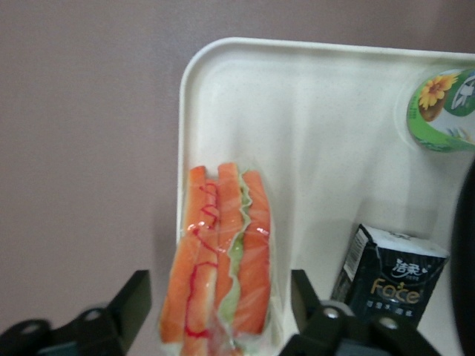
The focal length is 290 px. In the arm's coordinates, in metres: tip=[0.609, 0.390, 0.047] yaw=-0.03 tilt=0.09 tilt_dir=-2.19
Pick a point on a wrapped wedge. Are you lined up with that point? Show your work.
Wrapped wedge: pixel (218, 297)
Spot straight below the gripper: (222, 276)
Offset right in the picture ≈ 0.003 m
Offset up in the picture ≈ 0.011 m (as if seen from straight overhead; perspective puts the point's pixel below the landing spot)
Picture right, in the arm's axes = (cos(yaw), sin(yaw)) = (cos(-0.03), sin(-0.03)) = (1.000, -0.030)
Picture up, in the arm's axes = (-sin(yaw), cos(yaw)) = (0.030, 1.000)
Move = offset right × picture right + offset up × picture up = 0.003 × (1.000, -0.030) + 0.011 × (0.030, 1.000) = (0.003, 0.011) m
Goal = tip + move = (0.609, 0.390) + (0.003, 0.011) = (0.612, 0.401) m
Distance to move = √(0.003² + 0.011²) = 0.011 m
Lined up (within 0.02 m)? 0.011 < 0.02, so yes
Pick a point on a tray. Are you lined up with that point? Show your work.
Tray: pixel (311, 110)
Spot straight below the gripper: (222, 276)
Offset right in the picture ≈ 0.054 m
Offset up in the picture ≈ 0.089 m
Picture right, in the arm's axes = (cos(yaw), sin(yaw)) = (cos(-0.03), sin(-0.03)) = (1.000, -0.030)
Picture up, in the arm's axes = (-sin(yaw), cos(yaw)) = (0.030, 1.000)
Move = offset right × picture right + offset up × picture up = 0.054 × (1.000, -0.030) + 0.089 × (0.030, 1.000) = (0.057, 0.087) m
Goal = tip + move = (0.609, 0.390) + (0.057, 0.087) = (0.666, 0.477) m
Distance to move = √(0.057² + 0.087²) = 0.104 m
Lined up (within 0.02 m)? 0.104 ≥ 0.02, so no
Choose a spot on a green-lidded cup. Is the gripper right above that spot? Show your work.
Green-lidded cup: pixel (441, 110)
Spot straight below the gripper: (222, 276)
Offset right in the picture ≈ 0.120 m
Offset up in the picture ≈ 0.087 m
Picture right, in the arm's axes = (cos(yaw), sin(yaw)) = (cos(-0.03), sin(-0.03)) = (1.000, -0.030)
Picture up, in the arm's axes = (-sin(yaw), cos(yaw)) = (0.030, 1.000)
Move = offset right × picture right + offset up × picture up = 0.120 × (1.000, -0.030) + 0.087 × (0.030, 1.000) = (0.123, 0.083) m
Goal = tip + move = (0.609, 0.390) + (0.123, 0.083) = (0.732, 0.473) m
Distance to move = √(0.123² + 0.083²) = 0.148 m
Lined up (within 0.02 m)? 0.148 ≥ 0.02, so no
